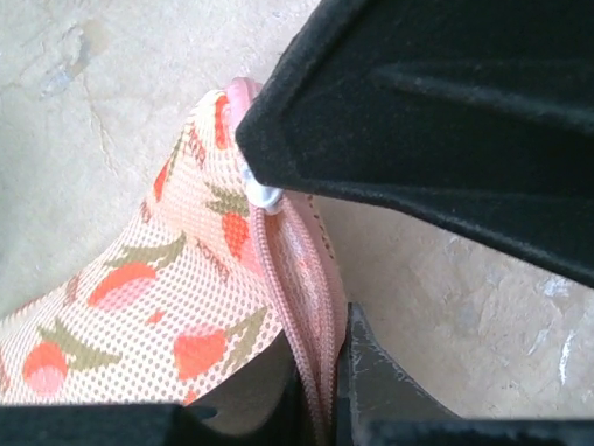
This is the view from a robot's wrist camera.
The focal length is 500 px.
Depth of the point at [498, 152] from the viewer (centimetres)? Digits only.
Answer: 6.2
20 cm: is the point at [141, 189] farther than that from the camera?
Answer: yes
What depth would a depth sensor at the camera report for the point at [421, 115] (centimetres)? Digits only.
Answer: 6.4
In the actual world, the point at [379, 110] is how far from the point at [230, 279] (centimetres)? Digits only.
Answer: 13.7
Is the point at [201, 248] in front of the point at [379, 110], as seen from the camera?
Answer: no
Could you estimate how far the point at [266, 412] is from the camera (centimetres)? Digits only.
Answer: 7.6
